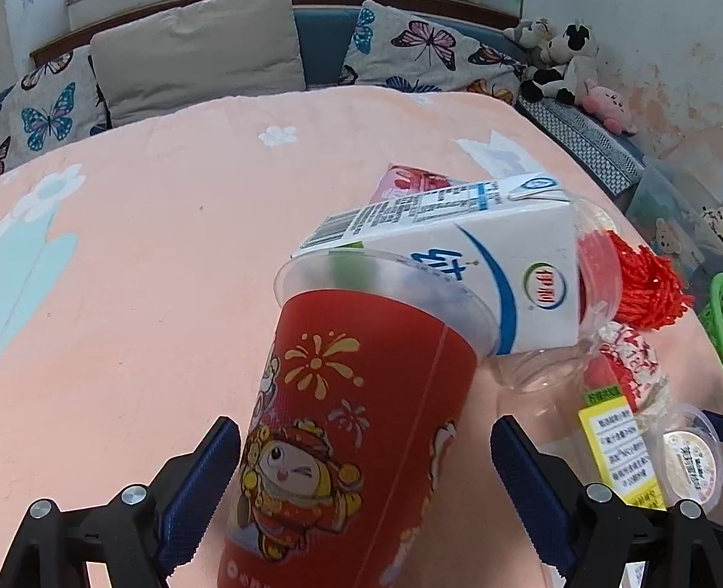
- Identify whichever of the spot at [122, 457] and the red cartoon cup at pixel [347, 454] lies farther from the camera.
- The farther one is the spot at [122, 457].
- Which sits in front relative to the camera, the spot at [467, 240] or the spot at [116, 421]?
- Pretty sure it's the spot at [467, 240].
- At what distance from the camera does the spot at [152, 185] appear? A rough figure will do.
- Its depth is about 27 cm.
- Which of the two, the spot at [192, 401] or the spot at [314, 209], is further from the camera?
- The spot at [314, 209] lies farther out.
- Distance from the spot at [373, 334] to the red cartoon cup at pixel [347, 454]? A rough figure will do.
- Close to 3 cm.
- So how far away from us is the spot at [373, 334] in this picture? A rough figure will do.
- Depth: 10 cm.
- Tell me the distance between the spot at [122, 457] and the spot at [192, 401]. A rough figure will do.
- That's roughly 5 cm.
